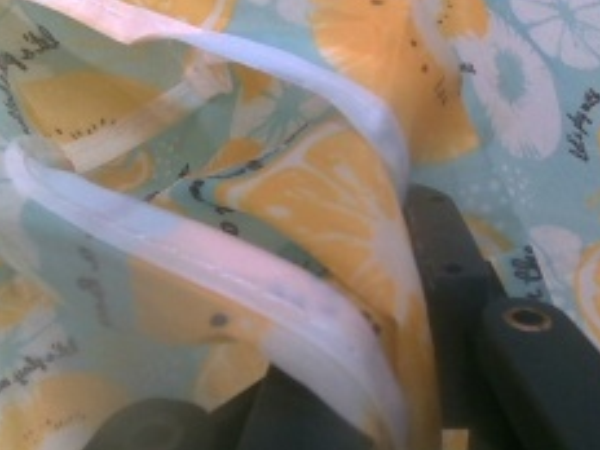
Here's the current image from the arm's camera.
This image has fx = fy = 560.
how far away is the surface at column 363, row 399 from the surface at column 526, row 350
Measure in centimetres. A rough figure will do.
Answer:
2 centimetres
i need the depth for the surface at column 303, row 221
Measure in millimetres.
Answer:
The camera is 88 millimetres from the surface at column 303, row 221.
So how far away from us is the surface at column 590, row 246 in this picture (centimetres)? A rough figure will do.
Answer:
The camera is 17 centimetres from the surface at column 590, row 246.
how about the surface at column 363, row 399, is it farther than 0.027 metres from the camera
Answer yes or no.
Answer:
yes
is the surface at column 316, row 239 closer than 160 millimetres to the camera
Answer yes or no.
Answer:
yes
